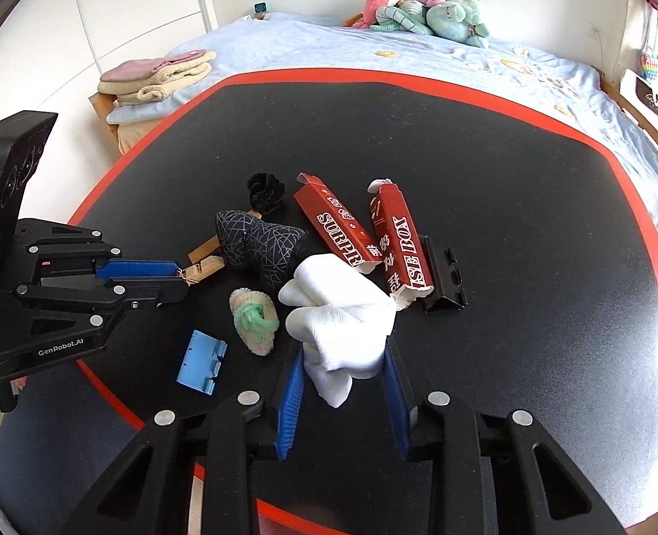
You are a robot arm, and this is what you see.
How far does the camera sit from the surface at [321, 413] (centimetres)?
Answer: 12.5 centimetres
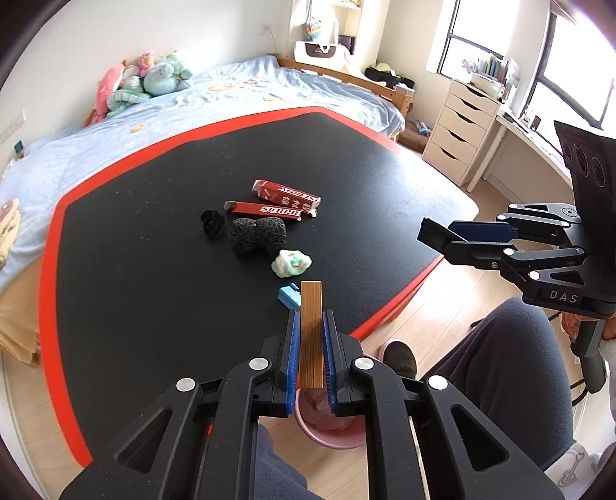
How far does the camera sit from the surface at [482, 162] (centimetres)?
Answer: 112.7 centimetres
